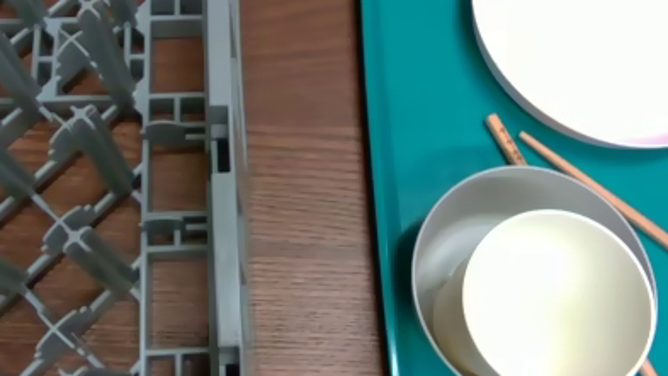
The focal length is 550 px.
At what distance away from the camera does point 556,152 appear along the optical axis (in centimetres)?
35.0

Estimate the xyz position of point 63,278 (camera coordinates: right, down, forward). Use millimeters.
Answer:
(-143, 48, 279)

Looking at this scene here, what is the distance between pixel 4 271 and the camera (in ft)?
0.79

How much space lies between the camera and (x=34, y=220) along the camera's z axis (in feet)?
0.94

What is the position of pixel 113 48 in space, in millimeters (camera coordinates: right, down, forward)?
(-105, -66, 259)

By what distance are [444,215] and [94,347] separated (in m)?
0.19

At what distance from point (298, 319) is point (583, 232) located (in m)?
0.14

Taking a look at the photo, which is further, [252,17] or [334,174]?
[252,17]

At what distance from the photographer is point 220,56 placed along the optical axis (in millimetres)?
225

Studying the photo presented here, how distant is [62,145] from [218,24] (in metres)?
0.12

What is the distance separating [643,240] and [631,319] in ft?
0.43

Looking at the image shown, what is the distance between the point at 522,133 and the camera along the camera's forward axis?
34.8 cm

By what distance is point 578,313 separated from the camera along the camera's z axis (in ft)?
0.73

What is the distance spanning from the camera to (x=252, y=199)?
31.3 centimetres

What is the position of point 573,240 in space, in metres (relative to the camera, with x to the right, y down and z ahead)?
(0.096, 0.022, 0.230)

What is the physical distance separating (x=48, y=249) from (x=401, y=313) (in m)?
0.19

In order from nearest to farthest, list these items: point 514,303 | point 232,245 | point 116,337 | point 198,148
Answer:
1. point 232,245
2. point 514,303
3. point 116,337
4. point 198,148

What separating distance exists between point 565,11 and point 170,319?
320 millimetres

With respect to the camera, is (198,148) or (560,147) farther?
(560,147)

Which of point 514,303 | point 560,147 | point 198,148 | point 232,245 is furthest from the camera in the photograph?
point 560,147

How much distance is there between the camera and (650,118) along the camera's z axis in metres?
0.36

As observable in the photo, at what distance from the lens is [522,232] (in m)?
0.23
